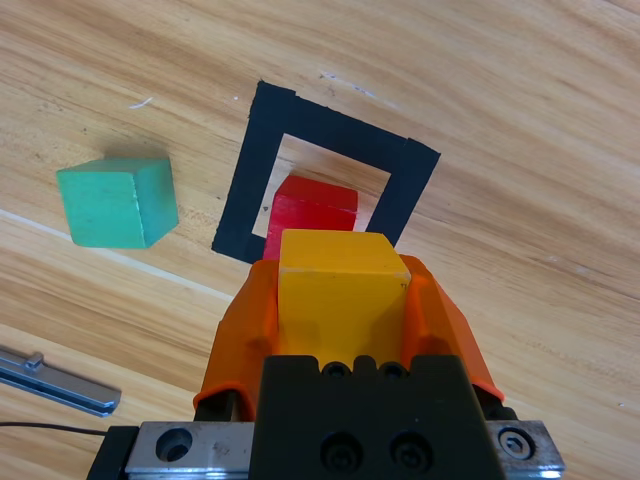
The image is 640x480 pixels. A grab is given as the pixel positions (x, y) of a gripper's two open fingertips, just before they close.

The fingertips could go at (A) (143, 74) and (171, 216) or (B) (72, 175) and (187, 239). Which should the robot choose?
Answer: B

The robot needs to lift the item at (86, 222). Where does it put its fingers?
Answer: [[82, 146], [183, 238]]

